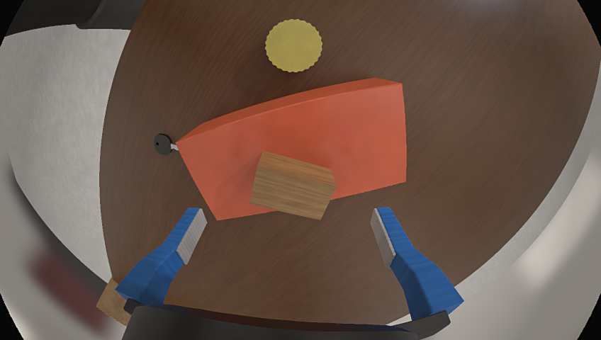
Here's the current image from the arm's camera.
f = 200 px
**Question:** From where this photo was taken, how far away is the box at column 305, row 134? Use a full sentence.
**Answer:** From the viewpoint of this photo, the box at column 305, row 134 is 124 millimetres away.

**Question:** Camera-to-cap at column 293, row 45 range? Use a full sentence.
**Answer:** The scene depth at the cap at column 293, row 45 is 126 millimetres.

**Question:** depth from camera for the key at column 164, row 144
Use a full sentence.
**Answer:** In camera coordinates, the key at column 164, row 144 has a depth of 177 millimetres.

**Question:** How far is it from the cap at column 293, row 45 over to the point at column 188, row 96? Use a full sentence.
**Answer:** The distance separating the cap at column 293, row 45 and the point at column 188, row 96 is roughly 106 millimetres.

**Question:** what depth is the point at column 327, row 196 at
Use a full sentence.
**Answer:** The camera sees the point at column 327, row 196 at a depth of 121 millimetres.

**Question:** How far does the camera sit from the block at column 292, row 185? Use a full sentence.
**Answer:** The z-distance from the camera to the block at column 292, row 185 is 117 millimetres.

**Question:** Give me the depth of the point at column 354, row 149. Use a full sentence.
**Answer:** The distance from the camera to the point at column 354, row 149 is 129 millimetres.

